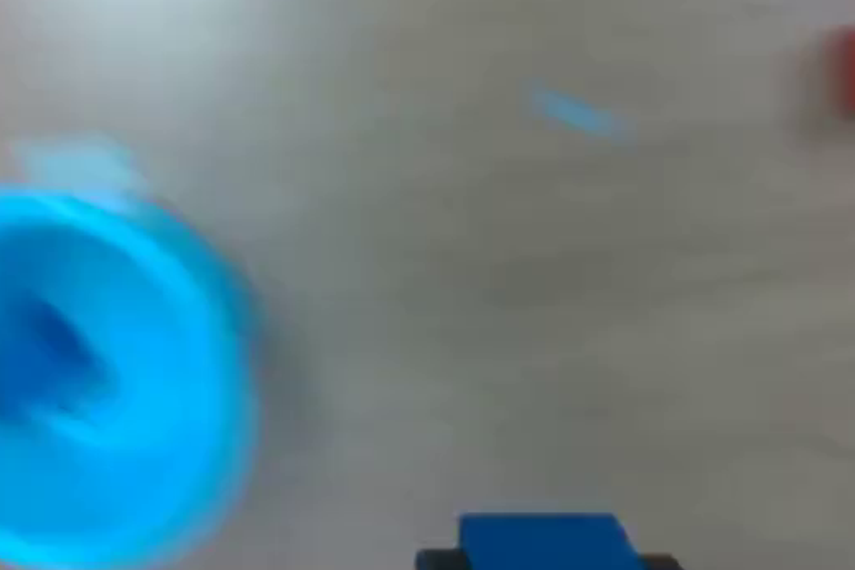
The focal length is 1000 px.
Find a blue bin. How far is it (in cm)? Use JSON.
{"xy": [45, 364], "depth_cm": 32.2}
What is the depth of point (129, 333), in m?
0.329
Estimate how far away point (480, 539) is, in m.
0.153
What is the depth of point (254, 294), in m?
0.332
